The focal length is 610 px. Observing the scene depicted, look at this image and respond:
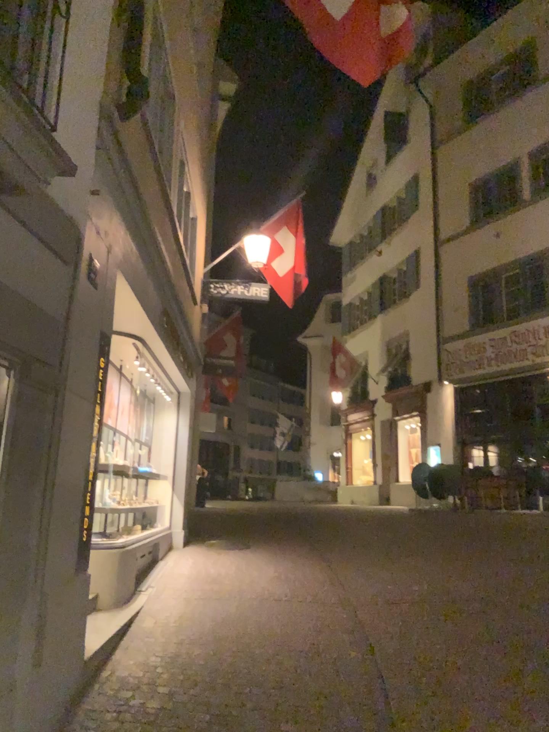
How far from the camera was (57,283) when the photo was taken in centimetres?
300

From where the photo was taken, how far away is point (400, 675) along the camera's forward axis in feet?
13.1

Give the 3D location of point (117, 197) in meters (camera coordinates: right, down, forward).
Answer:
(-1.07, -1.10, 4.17)

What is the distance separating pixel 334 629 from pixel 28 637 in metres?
2.69

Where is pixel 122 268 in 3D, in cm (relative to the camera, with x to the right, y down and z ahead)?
(-114, -68, 463)

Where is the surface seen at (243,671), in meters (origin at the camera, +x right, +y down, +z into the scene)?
(-0.19, 2.01, 3.91)

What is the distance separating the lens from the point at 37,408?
9.36 ft

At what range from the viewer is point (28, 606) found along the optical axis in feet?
9.09

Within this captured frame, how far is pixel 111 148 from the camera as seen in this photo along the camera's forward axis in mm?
3928

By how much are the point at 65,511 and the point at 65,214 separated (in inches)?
60.8

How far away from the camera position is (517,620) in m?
4.91

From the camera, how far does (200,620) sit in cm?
486

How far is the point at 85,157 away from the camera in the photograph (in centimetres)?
330

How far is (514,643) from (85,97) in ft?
15.1

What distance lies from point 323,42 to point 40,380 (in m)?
2.71

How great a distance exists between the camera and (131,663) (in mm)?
3953
